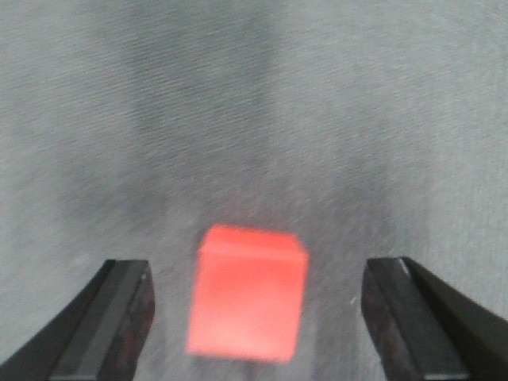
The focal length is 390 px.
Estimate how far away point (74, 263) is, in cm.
16.3
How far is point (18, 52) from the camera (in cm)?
15.7
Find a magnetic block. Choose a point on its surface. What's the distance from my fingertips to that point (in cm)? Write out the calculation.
Where the fingertips would meet: pixel (253, 275), depth ~ 12.0 cm
Magnetic block: pixel (249, 285), depth ~ 13.1 cm
Forward = object depth - fingertip depth = 13.1 - 12.0 = 1.1 cm
Right of the fingertips ~ -0.1 cm
Down from the fingertips ~ 0.6 cm
Total distance = sqrt(forward**2 + right**2 + down**2) = sqrt(1.1**2 + (-0.1)**2 + 0.6**2) = 1.3 cm
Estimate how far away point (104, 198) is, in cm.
16.2
